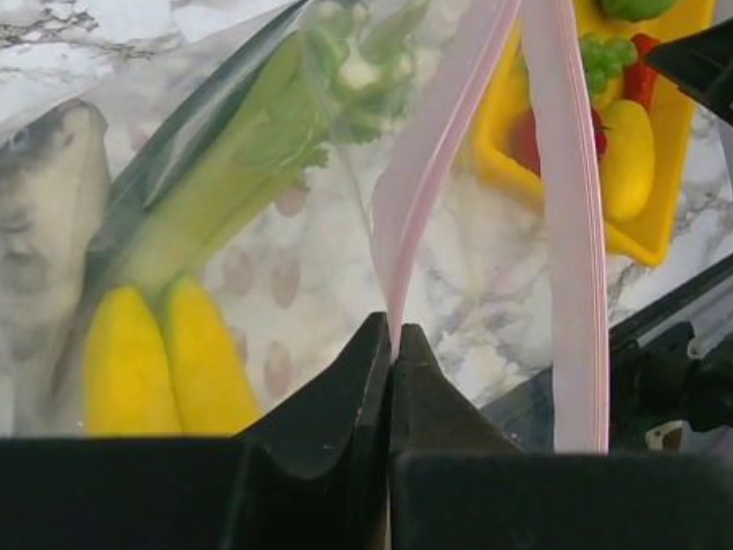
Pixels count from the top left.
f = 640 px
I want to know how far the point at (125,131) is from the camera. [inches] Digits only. 16.1
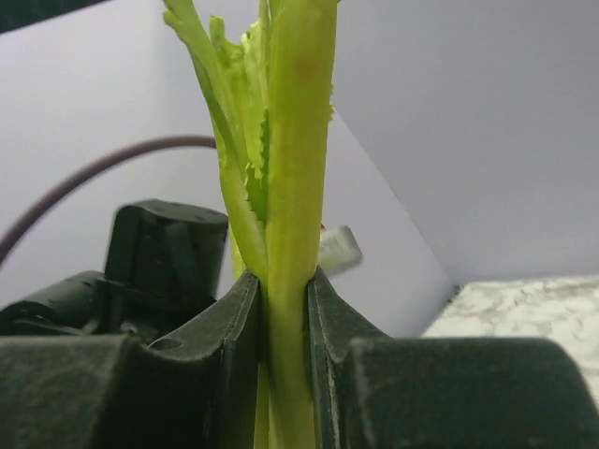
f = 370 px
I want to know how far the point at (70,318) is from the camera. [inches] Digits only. 9.0
